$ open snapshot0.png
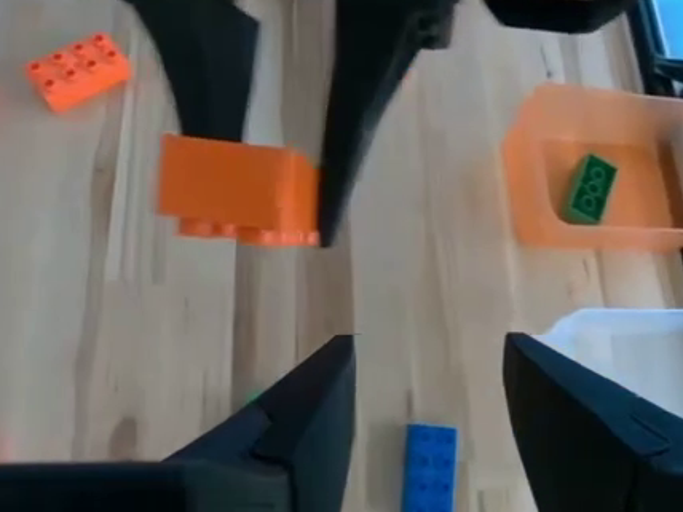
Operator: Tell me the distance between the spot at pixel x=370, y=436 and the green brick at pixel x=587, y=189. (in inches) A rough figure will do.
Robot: 11 inches
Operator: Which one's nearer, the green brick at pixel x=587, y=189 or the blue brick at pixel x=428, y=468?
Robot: the blue brick
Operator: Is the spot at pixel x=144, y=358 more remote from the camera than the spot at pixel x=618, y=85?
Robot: no
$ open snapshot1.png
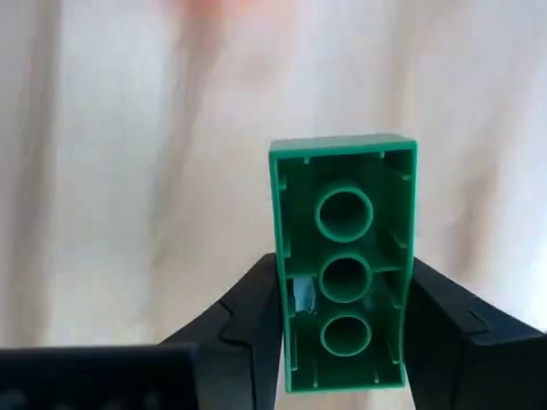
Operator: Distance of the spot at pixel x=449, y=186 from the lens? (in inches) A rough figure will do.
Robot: 6 inches
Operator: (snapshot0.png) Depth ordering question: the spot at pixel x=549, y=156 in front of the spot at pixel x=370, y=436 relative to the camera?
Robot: no
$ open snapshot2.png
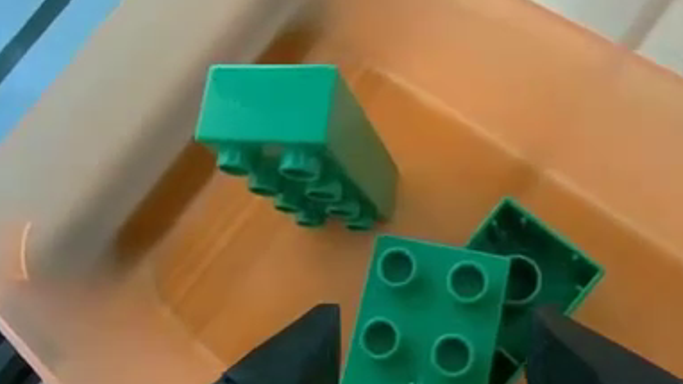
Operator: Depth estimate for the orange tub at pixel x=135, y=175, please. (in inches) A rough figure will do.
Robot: 7 inches
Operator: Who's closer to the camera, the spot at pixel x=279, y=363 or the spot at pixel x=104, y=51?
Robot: the spot at pixel x=279, y=363
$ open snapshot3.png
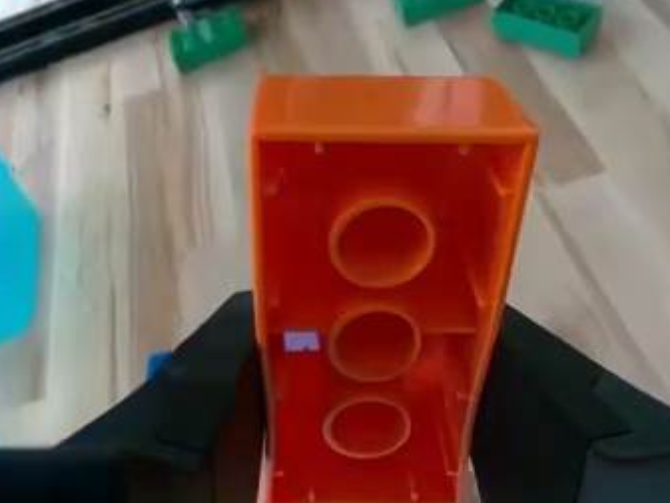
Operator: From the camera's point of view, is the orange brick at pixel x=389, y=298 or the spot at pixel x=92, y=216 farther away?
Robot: the spot at pixel x=92, y=216
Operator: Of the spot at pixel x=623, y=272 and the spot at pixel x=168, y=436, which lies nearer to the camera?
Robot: the spot at pixel x=168, y=436
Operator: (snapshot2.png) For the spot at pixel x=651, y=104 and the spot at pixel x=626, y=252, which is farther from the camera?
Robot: the spot at pixel x=626, y=252
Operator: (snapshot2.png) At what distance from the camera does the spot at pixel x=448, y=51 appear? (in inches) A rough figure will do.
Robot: 6 inches
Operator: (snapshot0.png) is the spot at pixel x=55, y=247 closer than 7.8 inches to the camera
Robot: no
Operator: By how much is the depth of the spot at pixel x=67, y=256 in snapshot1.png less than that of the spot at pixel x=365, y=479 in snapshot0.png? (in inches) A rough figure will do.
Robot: 8 inches
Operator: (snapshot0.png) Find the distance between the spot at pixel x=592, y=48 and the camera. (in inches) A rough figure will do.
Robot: 20 inches
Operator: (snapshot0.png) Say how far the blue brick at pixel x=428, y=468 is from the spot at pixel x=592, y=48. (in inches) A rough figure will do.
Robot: 18 inches
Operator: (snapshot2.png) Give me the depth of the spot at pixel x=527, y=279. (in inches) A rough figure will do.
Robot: 6 inches
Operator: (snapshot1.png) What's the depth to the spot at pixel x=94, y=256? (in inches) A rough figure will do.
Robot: 6 inches
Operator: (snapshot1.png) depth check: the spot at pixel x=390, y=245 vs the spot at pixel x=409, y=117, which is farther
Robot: the spot at pixel x=409, y=117
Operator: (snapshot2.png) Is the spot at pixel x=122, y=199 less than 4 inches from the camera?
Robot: no
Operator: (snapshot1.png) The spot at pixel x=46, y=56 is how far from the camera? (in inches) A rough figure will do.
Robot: 6 inches
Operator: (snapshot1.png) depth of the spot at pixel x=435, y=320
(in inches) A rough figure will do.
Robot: 3 inches
